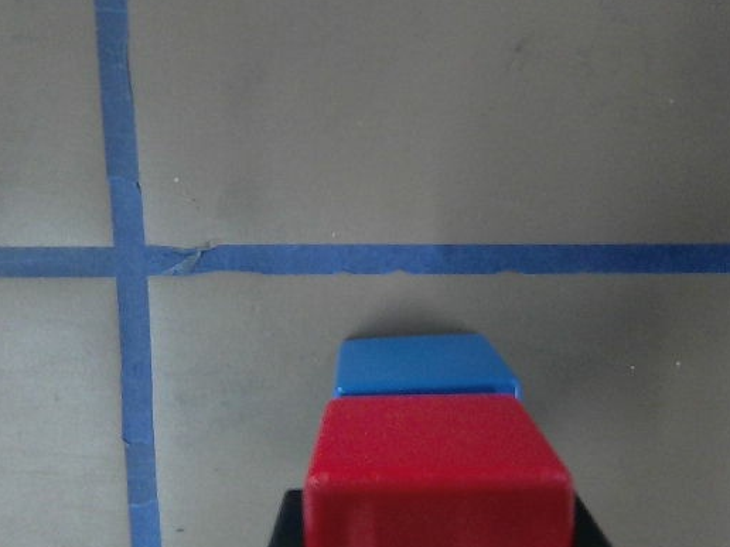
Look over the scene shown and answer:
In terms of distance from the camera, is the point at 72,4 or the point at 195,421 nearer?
the point at 72,4

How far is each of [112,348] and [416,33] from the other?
14.0 cm

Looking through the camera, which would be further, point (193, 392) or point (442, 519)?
point (193, 392)

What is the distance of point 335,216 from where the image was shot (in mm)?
211

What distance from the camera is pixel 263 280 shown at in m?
0.21

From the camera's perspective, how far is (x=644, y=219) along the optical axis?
0.692ft

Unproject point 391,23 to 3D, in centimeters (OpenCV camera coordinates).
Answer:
(0.8, -7.6, 20.2)

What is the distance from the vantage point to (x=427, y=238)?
8.33 inches

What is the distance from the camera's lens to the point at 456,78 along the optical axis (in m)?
0.20

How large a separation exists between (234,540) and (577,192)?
0.17 meters

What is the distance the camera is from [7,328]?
0.709 feet

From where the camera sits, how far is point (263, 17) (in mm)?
201

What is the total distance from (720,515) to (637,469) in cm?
3.6

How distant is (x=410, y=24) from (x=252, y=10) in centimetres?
4.8

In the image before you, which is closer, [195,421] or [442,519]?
[442,519]

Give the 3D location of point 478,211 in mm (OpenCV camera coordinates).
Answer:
(36, -20, 210)

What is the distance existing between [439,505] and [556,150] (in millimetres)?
124

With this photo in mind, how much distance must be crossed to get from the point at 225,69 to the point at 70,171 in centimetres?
5.8

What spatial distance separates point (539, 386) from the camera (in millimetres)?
219

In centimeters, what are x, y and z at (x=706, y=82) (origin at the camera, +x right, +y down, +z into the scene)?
(10.7, -6.0, 20.4)

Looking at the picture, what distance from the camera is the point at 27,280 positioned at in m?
0.21
